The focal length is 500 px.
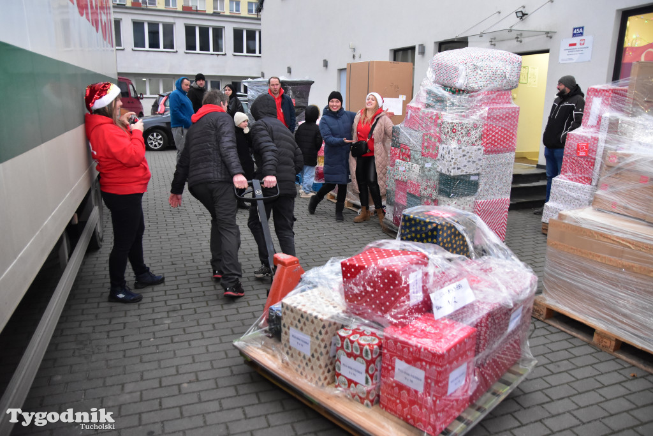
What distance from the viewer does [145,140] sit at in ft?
47.6

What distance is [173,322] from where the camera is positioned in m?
4.05

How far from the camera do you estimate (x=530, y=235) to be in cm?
655

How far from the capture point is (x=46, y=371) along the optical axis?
331 centimetres

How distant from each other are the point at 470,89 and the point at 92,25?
4.16 m

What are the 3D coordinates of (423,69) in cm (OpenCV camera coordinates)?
(229, -350, 1166)

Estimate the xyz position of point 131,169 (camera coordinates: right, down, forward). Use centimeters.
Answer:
(-160, -40, 408)

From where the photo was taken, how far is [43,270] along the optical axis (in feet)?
12.3

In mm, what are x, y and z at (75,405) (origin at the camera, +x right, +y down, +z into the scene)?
(-1500, 1117, 2961)

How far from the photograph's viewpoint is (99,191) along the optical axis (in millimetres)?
5953

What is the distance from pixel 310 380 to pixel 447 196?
3355 millimetres

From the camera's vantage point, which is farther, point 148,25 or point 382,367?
point 148,25

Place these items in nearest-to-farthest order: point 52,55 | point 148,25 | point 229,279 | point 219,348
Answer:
point 52,55, point 219,348, point 229,279, point 148,25

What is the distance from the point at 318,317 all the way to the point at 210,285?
2.40m

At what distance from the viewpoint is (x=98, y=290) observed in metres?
4.66

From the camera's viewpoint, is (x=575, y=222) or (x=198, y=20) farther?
(x=198, y=20)

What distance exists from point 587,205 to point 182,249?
16.2 ft

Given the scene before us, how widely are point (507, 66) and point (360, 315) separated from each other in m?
3.95

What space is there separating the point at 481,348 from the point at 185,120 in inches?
291

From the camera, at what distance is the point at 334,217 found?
7.53 m

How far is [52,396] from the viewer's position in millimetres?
3035

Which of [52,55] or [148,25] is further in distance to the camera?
[148,25]

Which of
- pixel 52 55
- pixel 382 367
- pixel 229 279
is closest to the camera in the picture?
pixel 382 367
